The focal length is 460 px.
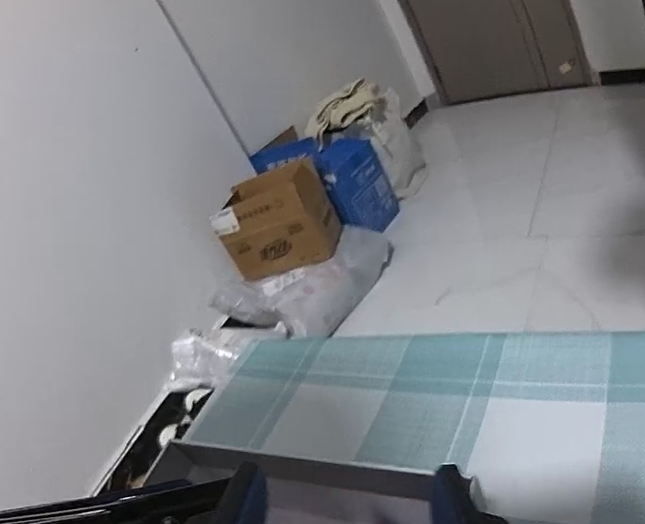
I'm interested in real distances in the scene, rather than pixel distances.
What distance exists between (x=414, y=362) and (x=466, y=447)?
0.084 m

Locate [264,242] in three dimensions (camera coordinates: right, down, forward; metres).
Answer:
(-0.146, -0.051, 1.160)

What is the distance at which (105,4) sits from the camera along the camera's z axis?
99.9cm

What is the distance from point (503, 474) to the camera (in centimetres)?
20.2

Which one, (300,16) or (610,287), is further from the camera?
(300,16)

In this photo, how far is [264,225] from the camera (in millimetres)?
1138

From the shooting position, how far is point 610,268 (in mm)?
869

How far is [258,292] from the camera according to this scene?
1.172 meters

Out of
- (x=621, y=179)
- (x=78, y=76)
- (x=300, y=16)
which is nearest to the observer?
(x=78, y=76)

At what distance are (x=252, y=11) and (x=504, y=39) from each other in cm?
131.2

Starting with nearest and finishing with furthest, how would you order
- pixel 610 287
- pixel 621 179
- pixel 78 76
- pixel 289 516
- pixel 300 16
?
pixel 289 516 → pixel 610 287 → pixel 78 76 → pixel 621 179 → pixel 300 16

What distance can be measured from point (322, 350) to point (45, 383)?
80.2 cm

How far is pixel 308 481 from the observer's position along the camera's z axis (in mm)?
203

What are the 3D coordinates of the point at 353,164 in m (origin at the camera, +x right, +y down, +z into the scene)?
(0.085, -0.286, 1.319)

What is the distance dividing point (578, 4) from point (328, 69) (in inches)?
49.56

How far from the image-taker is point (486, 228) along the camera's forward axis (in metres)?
1.214

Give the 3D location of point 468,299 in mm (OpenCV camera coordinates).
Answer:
(327, 78, 1000)

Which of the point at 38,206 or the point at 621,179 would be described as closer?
the point at 38,206

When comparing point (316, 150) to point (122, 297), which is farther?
point (316, 150)

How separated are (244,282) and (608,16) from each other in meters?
2.035

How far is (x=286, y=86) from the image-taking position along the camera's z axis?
5.114 feet

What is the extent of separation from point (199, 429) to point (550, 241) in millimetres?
981

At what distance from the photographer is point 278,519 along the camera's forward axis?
23.4 cm
